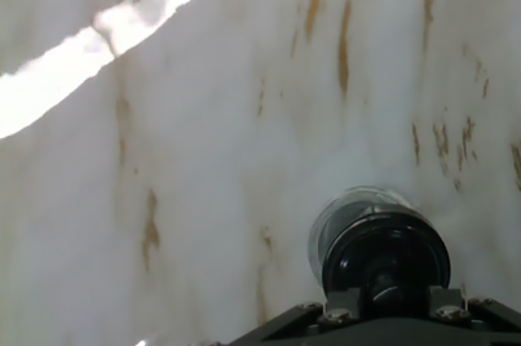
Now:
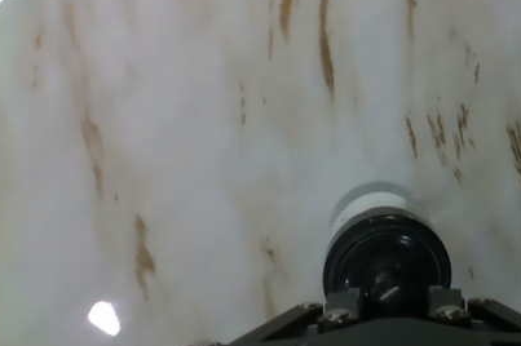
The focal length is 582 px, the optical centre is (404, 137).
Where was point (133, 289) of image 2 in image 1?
[137, 261]
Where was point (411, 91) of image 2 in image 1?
[420, 100]
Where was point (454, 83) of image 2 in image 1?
[462, 96]
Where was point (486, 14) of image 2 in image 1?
[499, 34]
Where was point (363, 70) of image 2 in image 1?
[376, 76]
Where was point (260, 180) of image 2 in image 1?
[268, 170]
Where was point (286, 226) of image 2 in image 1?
[286, 217]
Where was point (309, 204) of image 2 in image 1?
[311, 199]
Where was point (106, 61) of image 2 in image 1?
[147, 47]
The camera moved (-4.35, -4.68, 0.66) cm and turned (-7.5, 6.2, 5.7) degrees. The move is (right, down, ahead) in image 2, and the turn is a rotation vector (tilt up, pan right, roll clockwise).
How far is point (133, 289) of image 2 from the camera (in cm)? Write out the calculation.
In image 1: (137, 261)
Lens distortion: small
Without the rotation = (137, 261) rotated by (7.5, -6.2, -5.7) degrees = (74, 218)
Disparity in y = 218 − 289 = -71 px
Pixels from centre = 218 − 137 = 81 px
Depth = (focal length × move down − pixels from centre × move ahead) ÷ disparity = (582 × (-4.68) − 81 × 0.66) ÷ (-71) = (-2723.76 − 53.46) ÷ (-71) = -2777.22 ÷ (-71) = 39.1 cm
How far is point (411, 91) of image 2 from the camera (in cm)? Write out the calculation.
In image 1: (420, 100)
Lens distortion: small
Without the rotation = (420, 100) rotated by (7.5, -6.2, -5.7) degrees = (349, 24)
Disparity in y = 24 − 91 = -67 px
Pixels from centre = 24 − 137 = -113 px
Depth = (focal length × move down − pixels from centre × move ahead) ÷ disparity = (582 × (-4.68) − (-113) × 0.66) ÷ (-67) = (-2723.76 − (-74.58)) ÷ (-67) = -2649.18 ÷ (-67) = 39.5 cm
